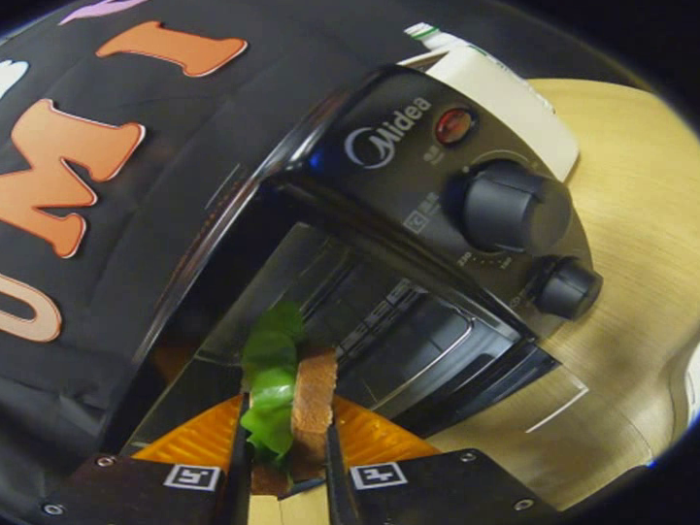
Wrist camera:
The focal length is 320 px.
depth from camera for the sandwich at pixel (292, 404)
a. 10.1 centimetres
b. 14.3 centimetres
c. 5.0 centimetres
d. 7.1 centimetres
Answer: a.
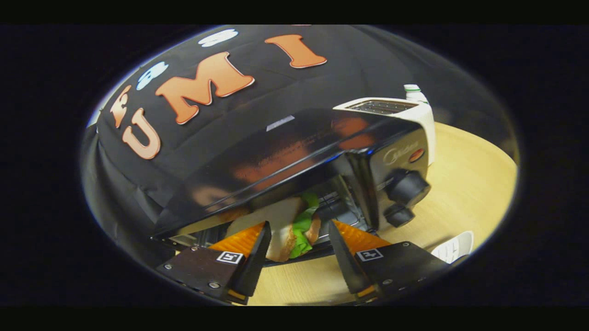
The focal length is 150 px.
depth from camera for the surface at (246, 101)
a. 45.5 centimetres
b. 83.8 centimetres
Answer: a.
